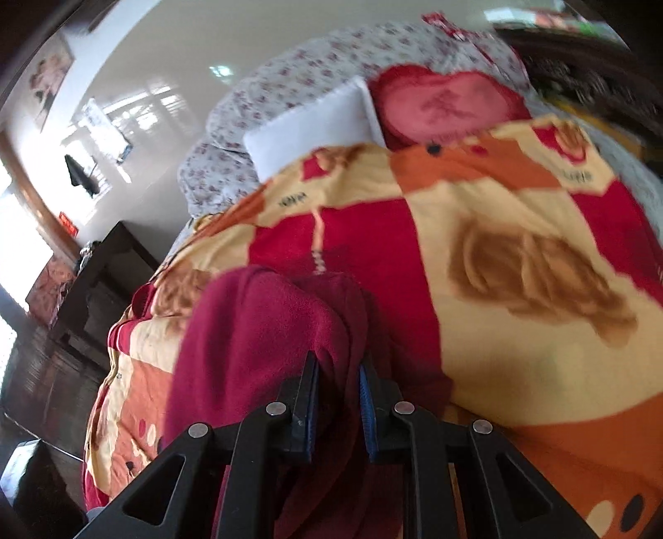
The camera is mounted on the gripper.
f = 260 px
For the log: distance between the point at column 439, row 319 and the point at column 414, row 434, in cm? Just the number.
12.8

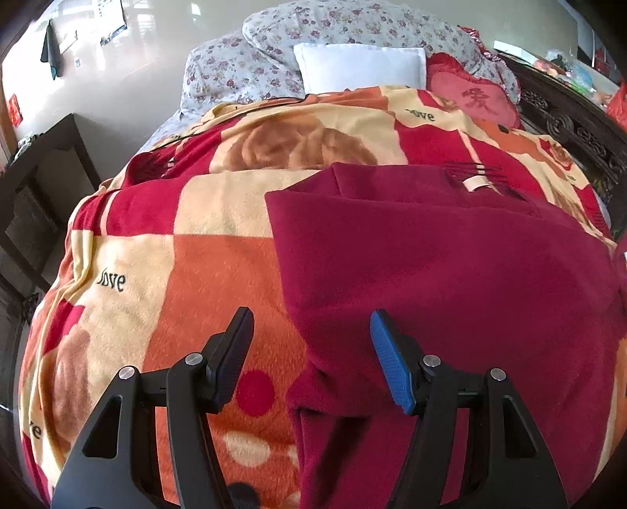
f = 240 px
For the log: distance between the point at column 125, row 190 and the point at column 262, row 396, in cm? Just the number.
27.4

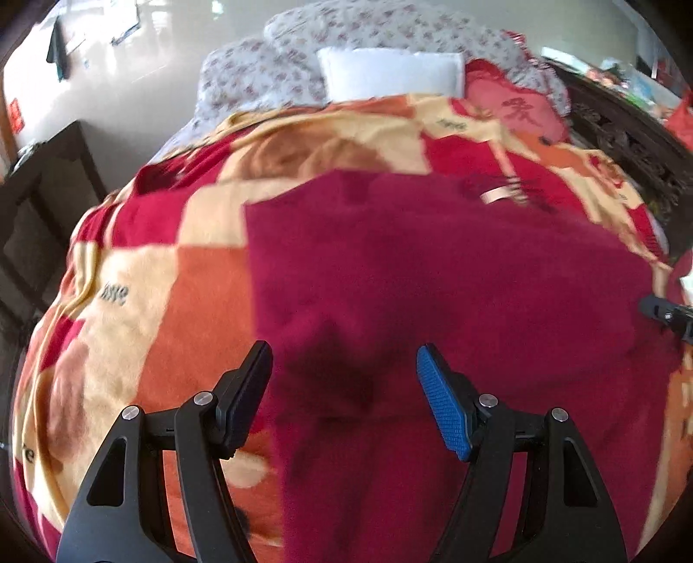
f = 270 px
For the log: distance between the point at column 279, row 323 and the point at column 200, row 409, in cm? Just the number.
8.3

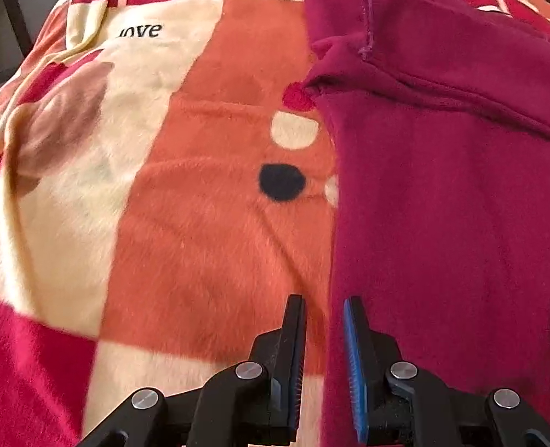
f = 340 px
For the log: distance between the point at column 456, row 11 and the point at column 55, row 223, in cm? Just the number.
35.2

